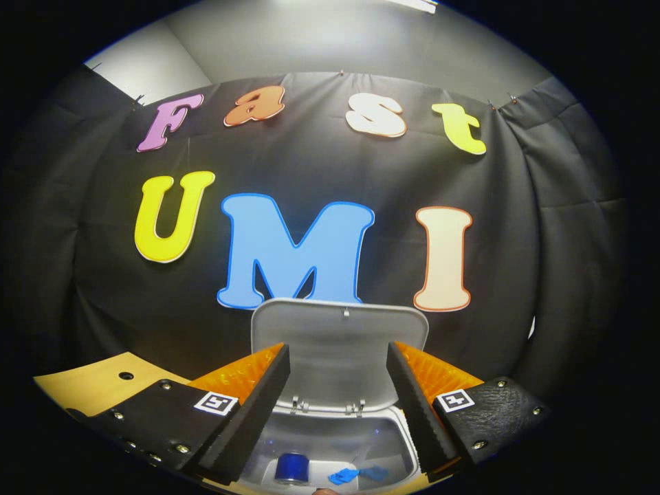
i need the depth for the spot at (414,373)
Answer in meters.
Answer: 0.09
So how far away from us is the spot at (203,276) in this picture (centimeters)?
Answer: 47
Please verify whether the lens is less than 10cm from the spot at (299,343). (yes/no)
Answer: no
